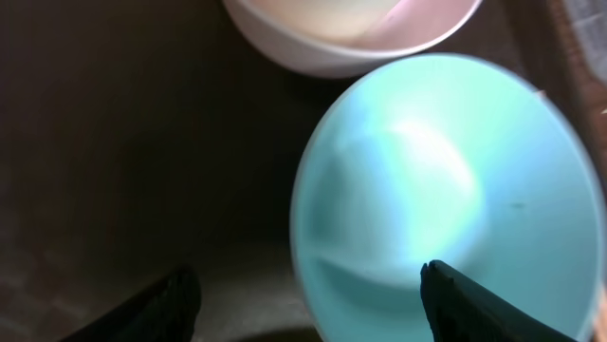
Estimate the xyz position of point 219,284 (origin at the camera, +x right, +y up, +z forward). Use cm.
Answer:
(-3.6, -4.8, 13.0)

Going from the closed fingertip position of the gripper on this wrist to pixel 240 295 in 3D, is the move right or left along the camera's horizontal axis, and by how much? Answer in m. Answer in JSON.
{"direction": "left", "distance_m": 0.027}

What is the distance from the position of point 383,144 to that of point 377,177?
0.02 m

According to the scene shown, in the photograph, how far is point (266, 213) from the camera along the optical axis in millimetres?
137

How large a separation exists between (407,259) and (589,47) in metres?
0.18

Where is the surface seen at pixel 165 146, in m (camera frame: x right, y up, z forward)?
(-0.060, 0.011, 0.131)

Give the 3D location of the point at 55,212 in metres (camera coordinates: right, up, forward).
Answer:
(-0.098, -0.016, 0.119)

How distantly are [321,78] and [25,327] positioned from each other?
156mm

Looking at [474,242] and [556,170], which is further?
[474,242]

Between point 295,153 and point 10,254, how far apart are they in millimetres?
117

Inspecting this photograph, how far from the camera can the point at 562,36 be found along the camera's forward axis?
191 millimetres

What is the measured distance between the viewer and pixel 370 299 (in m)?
0.14

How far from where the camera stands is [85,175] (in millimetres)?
123

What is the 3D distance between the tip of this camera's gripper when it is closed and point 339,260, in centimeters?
4.4

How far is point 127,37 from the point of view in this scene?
0.435 feet

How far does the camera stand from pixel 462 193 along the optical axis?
5.99 inches

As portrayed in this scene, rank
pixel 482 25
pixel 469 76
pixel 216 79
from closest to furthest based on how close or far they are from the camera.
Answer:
pixel 469 76, pixel 216 79, pixel 482 25

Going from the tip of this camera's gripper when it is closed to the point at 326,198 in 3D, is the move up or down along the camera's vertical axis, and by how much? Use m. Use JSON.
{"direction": "up", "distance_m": 0.022}

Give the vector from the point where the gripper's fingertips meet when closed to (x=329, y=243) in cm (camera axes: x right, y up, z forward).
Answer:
(1.2, 0.2, 4.1)

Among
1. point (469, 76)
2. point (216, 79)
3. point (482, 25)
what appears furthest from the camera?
point (482, 25)

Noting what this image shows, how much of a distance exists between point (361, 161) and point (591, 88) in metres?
0.17

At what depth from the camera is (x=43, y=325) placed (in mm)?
115

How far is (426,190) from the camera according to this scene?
0.493 ft

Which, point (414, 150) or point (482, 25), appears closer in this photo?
point (414, 150)

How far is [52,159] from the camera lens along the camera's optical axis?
0.397ft

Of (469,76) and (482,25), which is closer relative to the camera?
(469,76)

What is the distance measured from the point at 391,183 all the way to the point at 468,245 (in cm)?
4.9
